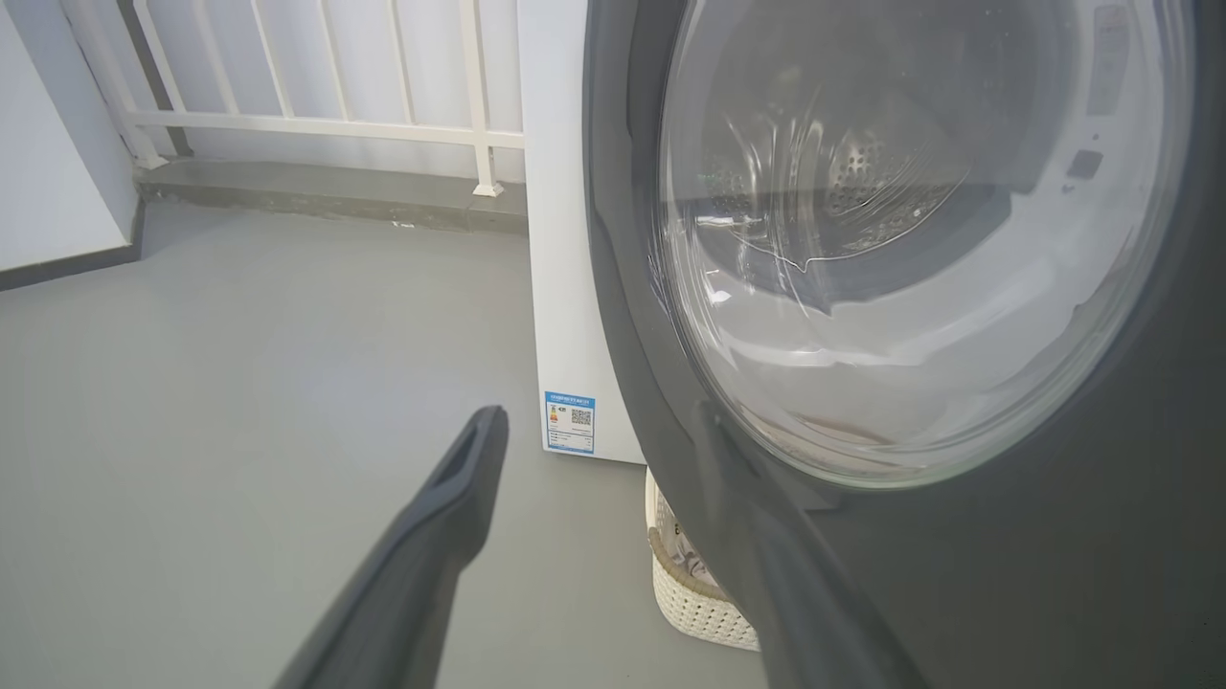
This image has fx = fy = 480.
The physical width of the blue label sticker near (x=571, y=421) comes out to 6.5 centimetres.
The distance from the camera to the blue label sticker near (x=571, y=421) is 61.6 centimetres.
The segment joining the white railing near (x=316, y=123) and the blue label sticker near (x=571, y=421) has a length of 118.1 centimetres.
